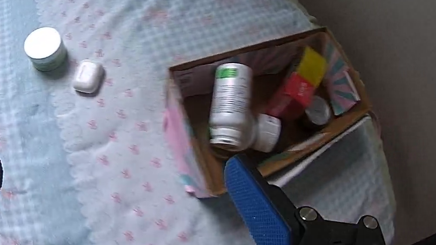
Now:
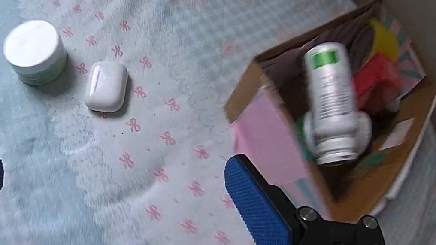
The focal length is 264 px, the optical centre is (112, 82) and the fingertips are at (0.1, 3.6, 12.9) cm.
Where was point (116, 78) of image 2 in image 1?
[93, 72]
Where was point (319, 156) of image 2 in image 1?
[210, 139]
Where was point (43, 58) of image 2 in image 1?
[48, 54]
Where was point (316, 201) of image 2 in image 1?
[195, 169]
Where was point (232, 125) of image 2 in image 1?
[165, 111]
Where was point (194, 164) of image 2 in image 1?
[135, 133]
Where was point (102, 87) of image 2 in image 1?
[84, 77]
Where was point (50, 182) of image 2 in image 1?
[44, 134]
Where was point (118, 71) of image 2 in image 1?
[96, 67]
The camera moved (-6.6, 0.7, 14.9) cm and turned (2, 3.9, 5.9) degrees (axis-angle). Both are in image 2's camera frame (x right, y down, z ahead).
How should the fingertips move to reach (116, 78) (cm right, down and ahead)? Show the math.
Match in image 1: (93, 72)
Lens distortion: small
Corrected for the turn = (93, 72) rotated by (-2, -3.9, -5.9) degrees = (74, 84)
Disparity in x = 74 - 116 = -42 px
Pixels from centre = 74 - 112 = -38 px
Depth = (focal length * move right - pixels from centre * move ahead) / disparity = (264 * (-6.6) - (-38) * 14.9) / (-42) = (-1742.4 - (-566.2)) / (-42) = -1176.2 / (-42) = 28.0 cm
Right of the camera = (x - centre x) * depth / focal length = (116 - 112) * 28.0 / 264 = 0.4 cm
Down from the camera = (y - centre y) * depth / focal length = (78 - 82) * 28.0 / 264 = -0.4 cm
From the fingertips = (right, down, depth) - fingertips = (0.4, -0.4, 28.0) - (0.1, 3.6, 12.9) = (0.3, -4.0, 15.1) cm
If I closed now, would that point be between the fingertips? no
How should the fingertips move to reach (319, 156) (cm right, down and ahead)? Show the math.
Match in image 1: (210, 139)
Lens distortion: too large to triangulate
Depth by eye: about 16.6 cm
Right of the camera: about 17.7 cm
Down from the camera: about 6.3 cm
From the fingertips = (right, down, depth) - fingertips = (17.7, 6.3, 16.6) - (0.1, 3.6, 12.9) = (17.6, 2.7, 3.7) cm
If I closed now, would that point be between the fingertips? no
